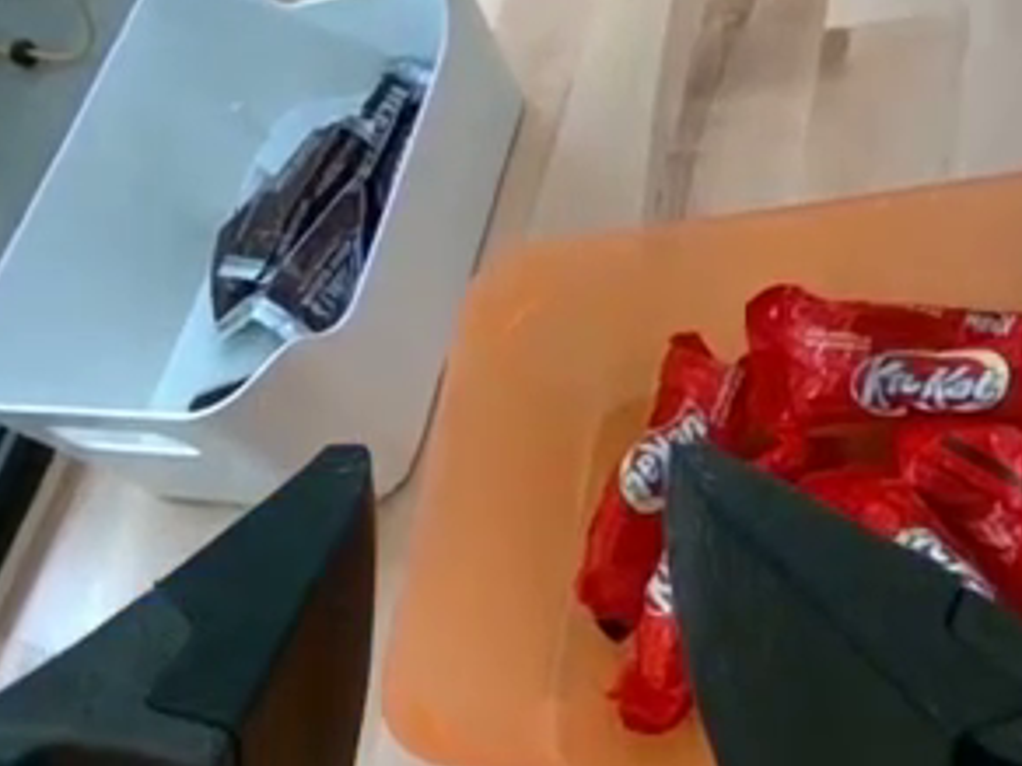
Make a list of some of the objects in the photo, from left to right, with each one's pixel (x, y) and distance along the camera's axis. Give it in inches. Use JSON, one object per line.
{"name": "dark brown snack bar", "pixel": [313, 285], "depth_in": 15.4}
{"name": "dark brown snack bar", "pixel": [390, 113], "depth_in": 16.6}
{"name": "red candy wrapper", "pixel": [698, 389], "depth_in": 11.2}

